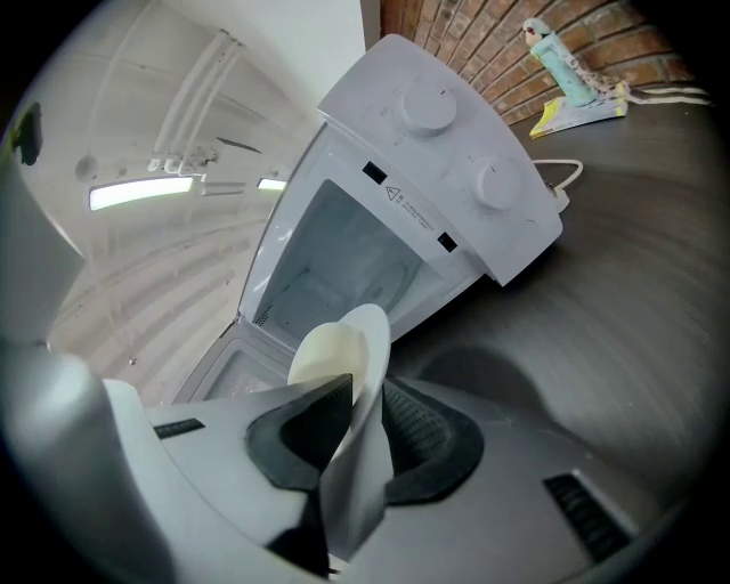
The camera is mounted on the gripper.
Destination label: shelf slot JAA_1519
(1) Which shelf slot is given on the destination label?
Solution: The destination label gives shelf slot JAA_1519.
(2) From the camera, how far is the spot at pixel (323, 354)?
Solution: About 5.3 in.
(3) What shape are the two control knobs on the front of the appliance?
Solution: The two control knobs are round.
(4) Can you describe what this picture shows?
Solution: A gripper holds a pale, curved object in front of an open microwave on a dark surface, with a colourful bird figurine near a brick wall in the background.
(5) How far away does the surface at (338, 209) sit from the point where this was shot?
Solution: About 15.4 in.
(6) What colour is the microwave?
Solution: The microwave is white.
